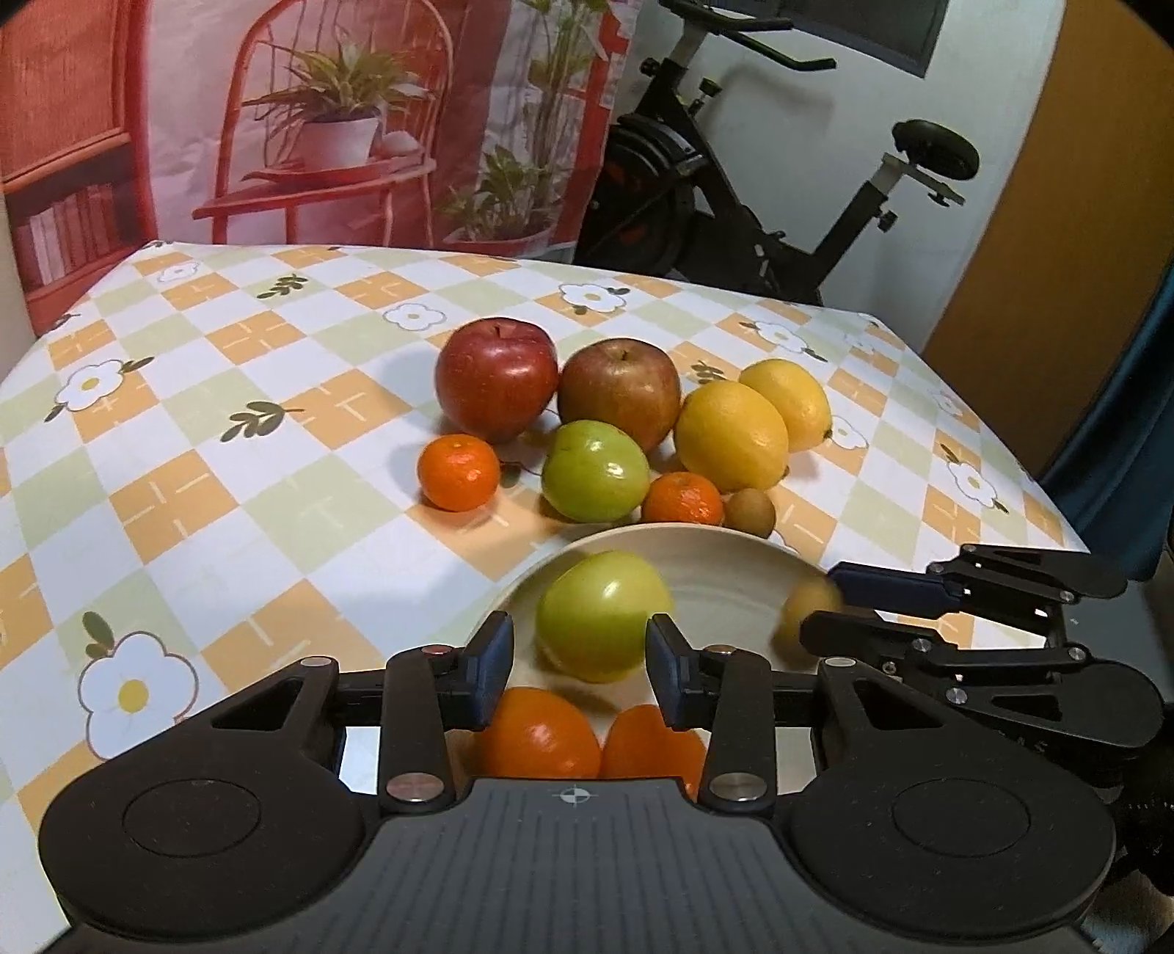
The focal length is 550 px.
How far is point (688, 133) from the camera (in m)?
1.112
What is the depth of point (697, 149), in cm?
113.1
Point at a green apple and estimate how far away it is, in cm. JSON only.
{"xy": [593, 614], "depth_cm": 17.1}
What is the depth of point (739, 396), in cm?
26.8
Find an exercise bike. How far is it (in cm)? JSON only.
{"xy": [646, 223], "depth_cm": 129.2}
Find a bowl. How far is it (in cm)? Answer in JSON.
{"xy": [731, 581], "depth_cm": 23.6}
